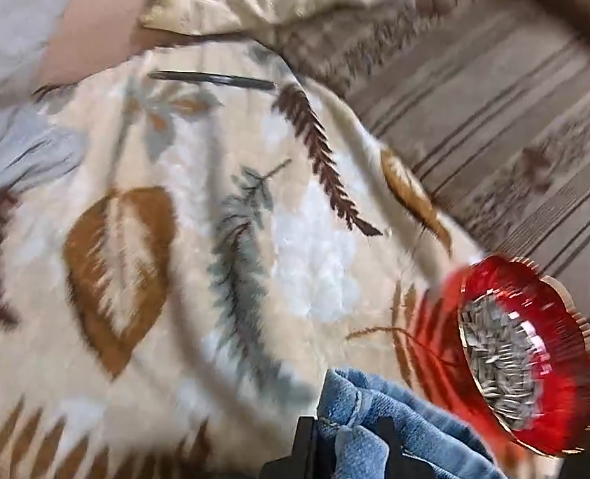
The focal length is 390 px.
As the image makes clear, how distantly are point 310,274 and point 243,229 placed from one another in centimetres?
6.8

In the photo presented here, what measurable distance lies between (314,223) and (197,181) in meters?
0.114

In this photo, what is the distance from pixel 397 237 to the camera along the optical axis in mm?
379

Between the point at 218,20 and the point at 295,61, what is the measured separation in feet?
0.420

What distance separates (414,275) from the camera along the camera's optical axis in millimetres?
357

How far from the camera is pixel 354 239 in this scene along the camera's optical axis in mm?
365

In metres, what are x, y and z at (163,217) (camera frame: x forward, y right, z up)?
(0.306, -0.106, 0.021)

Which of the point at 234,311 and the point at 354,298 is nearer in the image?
the point at 234,311

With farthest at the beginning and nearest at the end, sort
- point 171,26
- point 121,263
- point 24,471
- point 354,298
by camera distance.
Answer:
point 171,26
point 354,298
point 121,263
point 24,471

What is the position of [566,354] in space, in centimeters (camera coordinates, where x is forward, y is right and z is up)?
(34.1, 29.9, -11.3)

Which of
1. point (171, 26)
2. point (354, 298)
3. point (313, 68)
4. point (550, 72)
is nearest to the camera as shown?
point (354, 298)

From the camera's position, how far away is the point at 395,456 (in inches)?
3.50

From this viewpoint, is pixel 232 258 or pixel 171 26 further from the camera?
pixel 171 26

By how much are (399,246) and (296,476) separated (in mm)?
318

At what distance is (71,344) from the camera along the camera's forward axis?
227 millimetres

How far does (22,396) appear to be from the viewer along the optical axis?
0.194 meters

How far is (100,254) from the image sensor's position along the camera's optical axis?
0.269 m

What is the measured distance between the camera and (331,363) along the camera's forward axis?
0.921 feet

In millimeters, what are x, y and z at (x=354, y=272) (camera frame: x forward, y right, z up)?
(340, 52, -29)

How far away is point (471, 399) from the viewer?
0.943 ft

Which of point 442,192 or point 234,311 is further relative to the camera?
point 442,192

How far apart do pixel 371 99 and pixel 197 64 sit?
0.228 metres

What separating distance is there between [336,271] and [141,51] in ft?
1.296
